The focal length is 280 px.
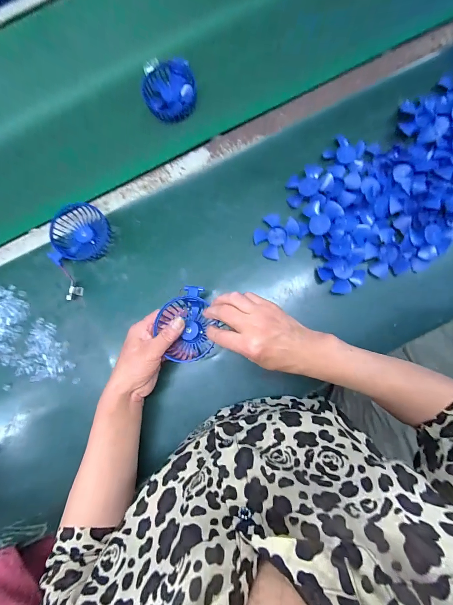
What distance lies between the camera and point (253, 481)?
0.851ft

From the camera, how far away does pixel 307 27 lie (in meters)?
0.536

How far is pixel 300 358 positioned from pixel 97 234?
367mm

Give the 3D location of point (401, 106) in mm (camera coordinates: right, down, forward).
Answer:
(287, -321, 459)

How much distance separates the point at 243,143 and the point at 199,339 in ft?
1.083

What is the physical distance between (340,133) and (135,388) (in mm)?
503

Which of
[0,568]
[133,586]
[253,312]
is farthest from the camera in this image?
[0,568]

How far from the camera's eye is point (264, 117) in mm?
472

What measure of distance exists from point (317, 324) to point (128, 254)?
323 millimetres

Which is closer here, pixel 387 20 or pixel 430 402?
pixel 430 402

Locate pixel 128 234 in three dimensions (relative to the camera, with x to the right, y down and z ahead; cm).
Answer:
(-16.0, -11.1, 46.0)

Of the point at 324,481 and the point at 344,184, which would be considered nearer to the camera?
the point at 324,481

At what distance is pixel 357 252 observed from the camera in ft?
1.393

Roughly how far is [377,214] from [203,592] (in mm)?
473

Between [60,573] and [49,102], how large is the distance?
0.680 metres

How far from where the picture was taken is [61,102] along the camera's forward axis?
1.613ft

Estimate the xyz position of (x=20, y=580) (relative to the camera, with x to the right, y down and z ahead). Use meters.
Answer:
(-0.262, 0.353, 0.356)

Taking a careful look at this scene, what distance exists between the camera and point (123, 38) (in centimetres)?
49.3

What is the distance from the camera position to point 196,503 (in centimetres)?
24.7

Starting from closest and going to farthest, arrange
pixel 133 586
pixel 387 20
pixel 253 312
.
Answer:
pixel 133 586 < pixel 253 312 < pixel 387 20

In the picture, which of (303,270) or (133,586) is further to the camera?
(303,270)

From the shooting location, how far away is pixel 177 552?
0.725ft

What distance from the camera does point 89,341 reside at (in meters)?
0.446
